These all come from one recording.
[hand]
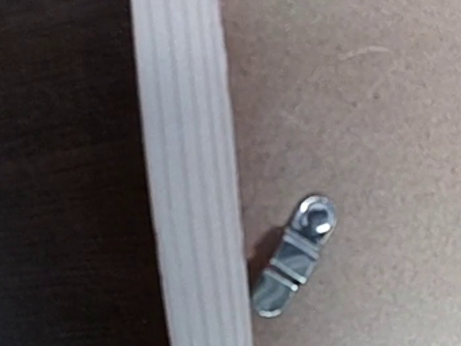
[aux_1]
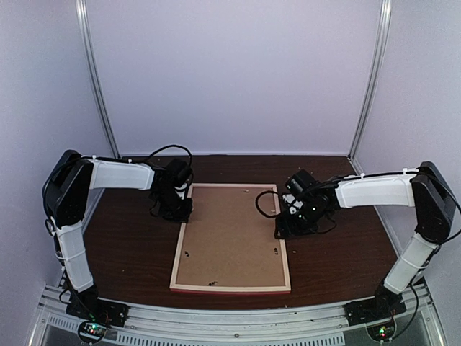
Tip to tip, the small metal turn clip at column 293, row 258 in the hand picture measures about 2.6 centimetres.
